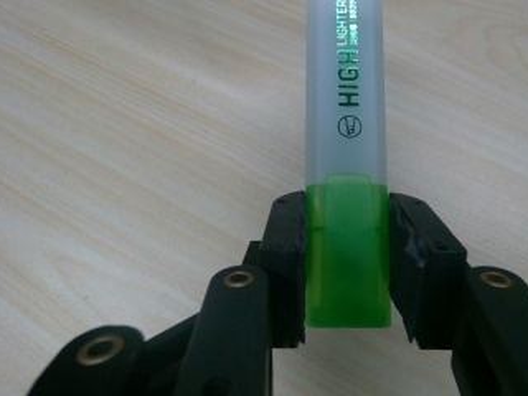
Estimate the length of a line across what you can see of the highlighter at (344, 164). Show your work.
True size ≈ 2.2 cm
Endpoints: (306, 164), (385, 164)
Apparent size = 385 - 306 = 79 px
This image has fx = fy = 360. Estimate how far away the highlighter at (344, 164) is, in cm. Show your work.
Depth = focal length × true size / apparent size = 360 × 2.2 / 79 = 10.0 cm
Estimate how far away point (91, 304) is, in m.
0.141
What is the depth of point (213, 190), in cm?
15.5
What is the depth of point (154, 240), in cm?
14.9
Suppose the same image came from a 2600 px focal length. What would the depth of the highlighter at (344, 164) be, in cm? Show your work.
Depth = focal length × true size / apparent size = 2600 × 2.2 / 79 = 72.4 cm
